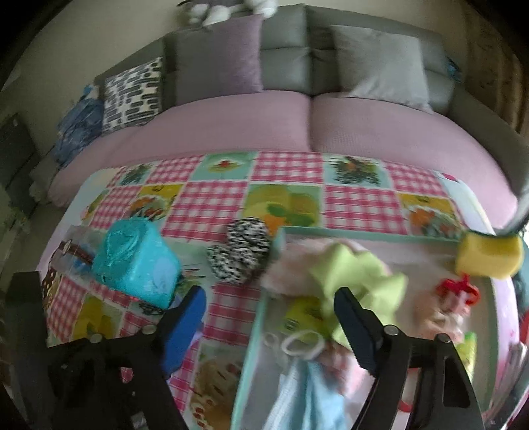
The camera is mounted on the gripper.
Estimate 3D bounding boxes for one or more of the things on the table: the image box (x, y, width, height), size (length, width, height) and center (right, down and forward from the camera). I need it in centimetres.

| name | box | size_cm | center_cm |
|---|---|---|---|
| turquoise plastic container | [92, 218, 89, 91] | [8.0, 6.9, 8.9] | [-14.4, 5.9, 20.1] |

